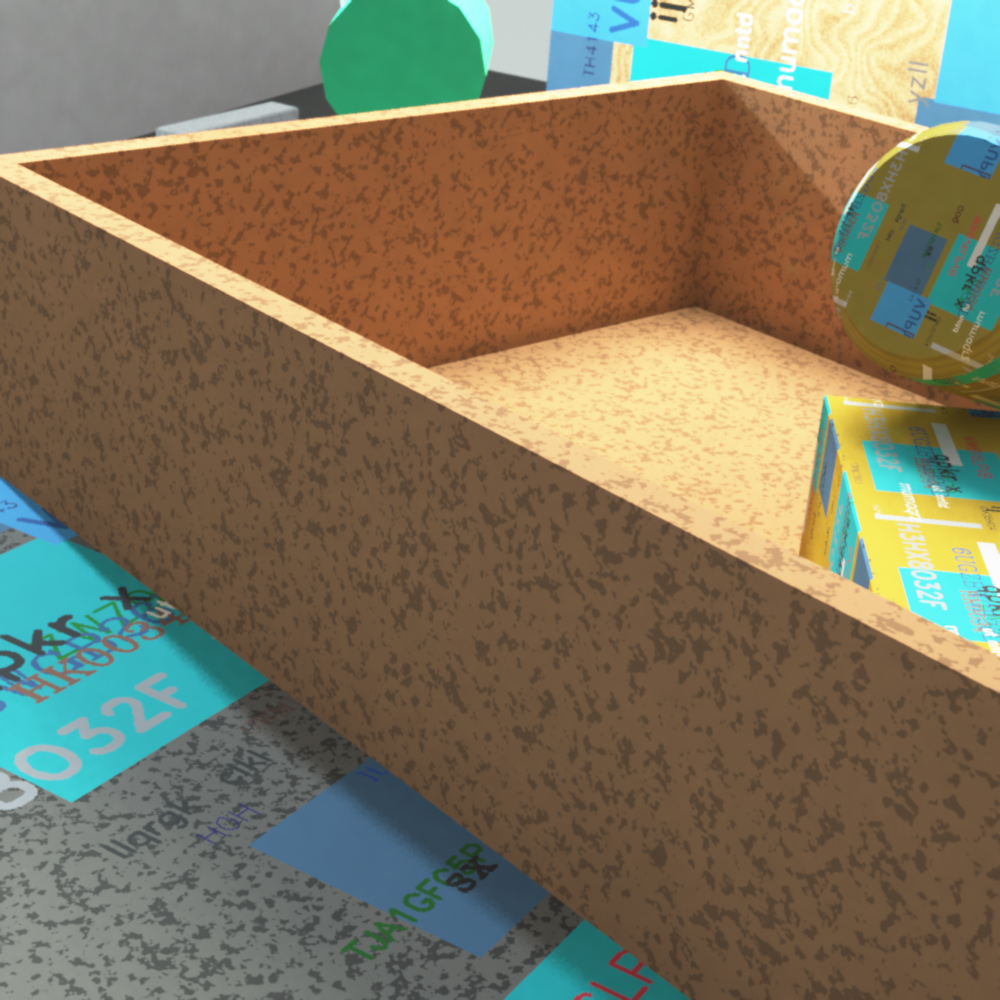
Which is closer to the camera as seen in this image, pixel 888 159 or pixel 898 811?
pixel 898 811

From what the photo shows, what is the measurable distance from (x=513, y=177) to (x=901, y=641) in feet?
1.58

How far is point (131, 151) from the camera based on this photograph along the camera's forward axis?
671 mm

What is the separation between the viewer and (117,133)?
4.79m

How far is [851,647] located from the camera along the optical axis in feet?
1.22

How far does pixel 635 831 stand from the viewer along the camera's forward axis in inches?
17.36

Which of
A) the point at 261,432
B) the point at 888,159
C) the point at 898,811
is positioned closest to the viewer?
the point at 898,811

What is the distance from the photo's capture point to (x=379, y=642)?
50.9 centimetres

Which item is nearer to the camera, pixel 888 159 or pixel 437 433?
pixel 437 433

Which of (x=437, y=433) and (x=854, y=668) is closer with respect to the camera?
(x=854, y=668)

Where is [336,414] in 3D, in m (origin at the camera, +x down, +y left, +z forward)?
(-0.024, 0.046, 0.499)

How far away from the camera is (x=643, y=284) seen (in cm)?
88.9

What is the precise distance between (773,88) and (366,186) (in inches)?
8.93

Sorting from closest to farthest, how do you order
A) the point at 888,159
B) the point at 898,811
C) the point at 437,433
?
1. the point at 898,811
2. the point at 437,433
3. the point at 888,159

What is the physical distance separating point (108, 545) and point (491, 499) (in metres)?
0.22

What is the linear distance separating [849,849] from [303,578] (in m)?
0.20

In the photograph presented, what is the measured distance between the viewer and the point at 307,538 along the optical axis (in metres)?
0.53

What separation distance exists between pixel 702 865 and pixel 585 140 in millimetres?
474

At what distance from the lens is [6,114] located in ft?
14.39

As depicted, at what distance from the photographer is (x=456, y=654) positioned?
0.48 metres

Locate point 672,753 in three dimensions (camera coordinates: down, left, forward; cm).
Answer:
(6.0, -4.1, 42.4)

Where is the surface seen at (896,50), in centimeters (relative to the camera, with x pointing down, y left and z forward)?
(-29.4, -25.9, 116.5)

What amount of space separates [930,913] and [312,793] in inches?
7.74
